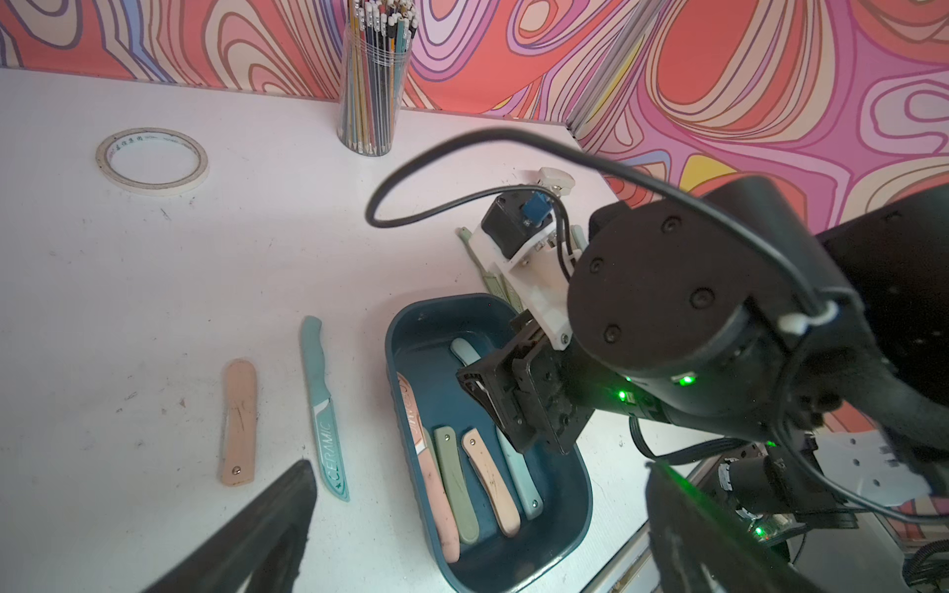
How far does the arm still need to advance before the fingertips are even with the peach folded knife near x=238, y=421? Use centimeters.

14.3 centimeters

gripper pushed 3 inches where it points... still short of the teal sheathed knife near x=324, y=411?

Yes

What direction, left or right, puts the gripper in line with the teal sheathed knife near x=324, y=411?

Left

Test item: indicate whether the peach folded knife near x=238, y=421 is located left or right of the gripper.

Left

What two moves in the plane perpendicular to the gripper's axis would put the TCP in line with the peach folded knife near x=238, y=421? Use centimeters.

20.3 centimeters to the left / 13.3 centimeters down

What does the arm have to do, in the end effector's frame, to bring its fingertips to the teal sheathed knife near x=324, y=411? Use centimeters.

14.2 centimeters to the left / 14.8 centimeters down / 16.9 centimeters forward

